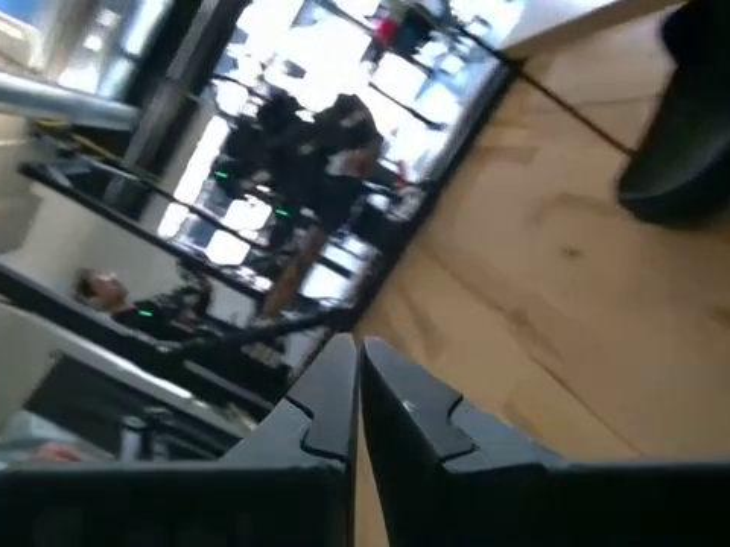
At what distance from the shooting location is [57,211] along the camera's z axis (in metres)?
3.322

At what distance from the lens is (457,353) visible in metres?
0.466

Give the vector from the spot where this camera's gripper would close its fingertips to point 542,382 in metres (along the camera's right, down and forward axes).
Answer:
(0.118, 0.055, 0.236)

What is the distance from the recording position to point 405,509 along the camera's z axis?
0.243 feet

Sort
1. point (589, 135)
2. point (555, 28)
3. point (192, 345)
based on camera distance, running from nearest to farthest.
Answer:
point (555, 28), point (589, 135), point (192, 345)

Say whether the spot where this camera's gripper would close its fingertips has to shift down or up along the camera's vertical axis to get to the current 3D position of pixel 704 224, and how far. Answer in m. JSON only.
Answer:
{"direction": "up", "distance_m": 0.047}

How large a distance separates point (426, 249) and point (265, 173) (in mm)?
250

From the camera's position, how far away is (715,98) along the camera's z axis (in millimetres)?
308

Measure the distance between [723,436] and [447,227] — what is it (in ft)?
1.514

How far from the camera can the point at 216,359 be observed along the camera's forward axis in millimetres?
810

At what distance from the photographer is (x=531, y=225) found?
0.473 metres

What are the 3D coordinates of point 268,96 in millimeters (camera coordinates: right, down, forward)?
(-120, -219, 608)

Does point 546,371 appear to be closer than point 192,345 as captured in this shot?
Yes

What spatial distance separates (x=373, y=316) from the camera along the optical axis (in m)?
0.759

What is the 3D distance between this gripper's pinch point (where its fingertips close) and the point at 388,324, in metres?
0.570

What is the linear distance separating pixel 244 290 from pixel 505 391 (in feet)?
7.391

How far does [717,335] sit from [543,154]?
316 millimetres

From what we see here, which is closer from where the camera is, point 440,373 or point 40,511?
point 40,511

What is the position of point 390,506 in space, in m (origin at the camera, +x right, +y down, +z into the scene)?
(0.004, 0.039, 0.082)

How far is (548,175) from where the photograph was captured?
1.627 ft

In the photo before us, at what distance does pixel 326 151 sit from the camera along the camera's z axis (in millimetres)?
565

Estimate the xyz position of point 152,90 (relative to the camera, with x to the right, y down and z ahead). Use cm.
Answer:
(-171.0, -147.7, 386.0)

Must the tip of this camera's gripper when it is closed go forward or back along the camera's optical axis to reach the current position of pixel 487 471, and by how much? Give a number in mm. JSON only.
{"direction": "back", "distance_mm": 59}

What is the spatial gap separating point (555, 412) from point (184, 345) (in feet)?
2.039

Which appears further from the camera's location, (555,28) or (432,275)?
(432,275)

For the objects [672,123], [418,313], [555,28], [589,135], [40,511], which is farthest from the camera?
[418,313]

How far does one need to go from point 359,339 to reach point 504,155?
0.324m
